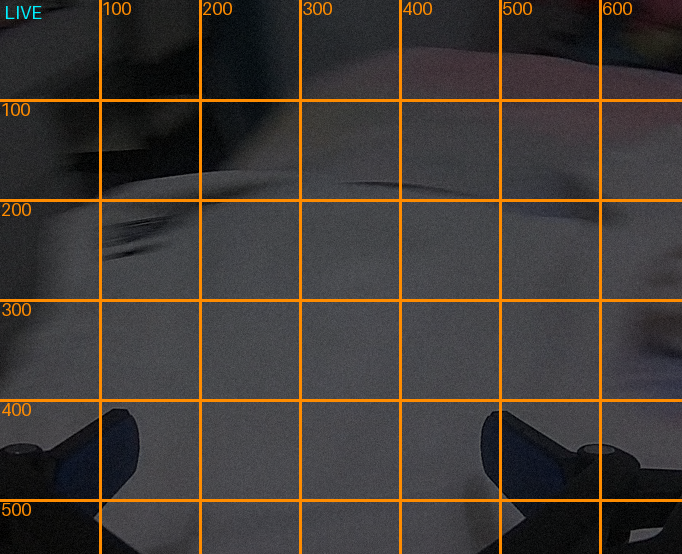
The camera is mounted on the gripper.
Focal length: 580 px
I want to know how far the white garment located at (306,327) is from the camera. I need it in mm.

Roughly 323 millimetres.

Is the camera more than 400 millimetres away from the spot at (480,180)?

yes

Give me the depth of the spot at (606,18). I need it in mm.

It's roughly 1358 millimetres from the lens.

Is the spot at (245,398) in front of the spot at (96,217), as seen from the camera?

yes

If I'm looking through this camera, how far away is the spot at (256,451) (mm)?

271 millimetres.

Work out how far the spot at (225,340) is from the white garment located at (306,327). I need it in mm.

About 47 millimetres, straight-line.

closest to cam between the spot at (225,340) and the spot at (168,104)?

The spot at (225,340) is closest.

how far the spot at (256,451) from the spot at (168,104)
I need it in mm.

About 1538 millimetres, straight-line.

